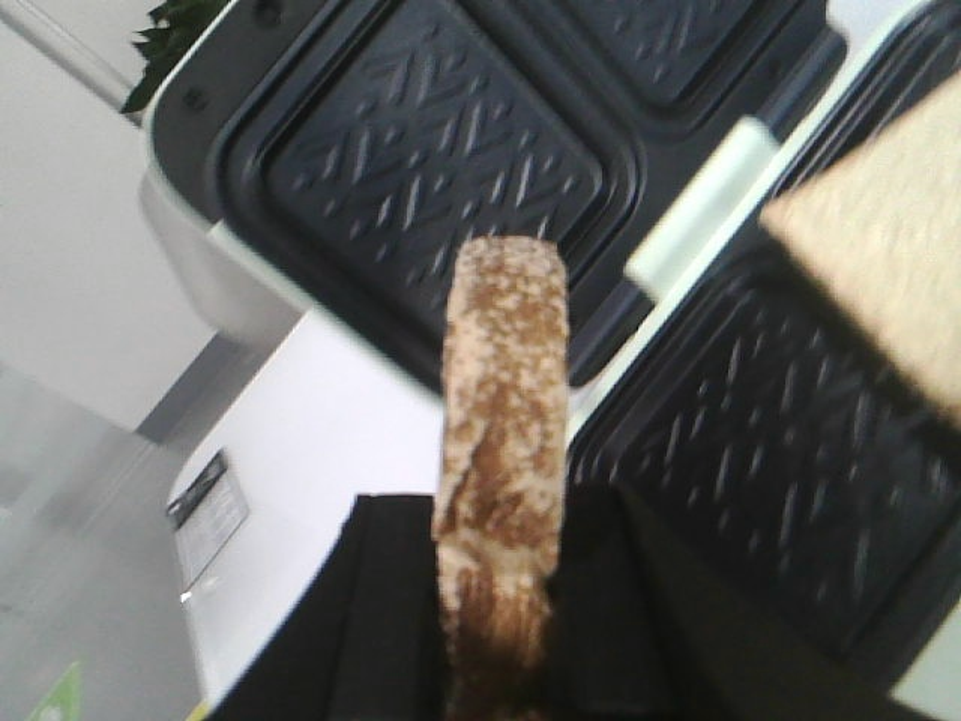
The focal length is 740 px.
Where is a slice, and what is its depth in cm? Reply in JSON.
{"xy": [503, 452], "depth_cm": 9.5}
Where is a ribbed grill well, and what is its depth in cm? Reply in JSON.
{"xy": [751, 436], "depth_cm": 24.0}
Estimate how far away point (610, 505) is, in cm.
11.3
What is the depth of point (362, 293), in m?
0.266
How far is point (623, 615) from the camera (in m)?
0.091
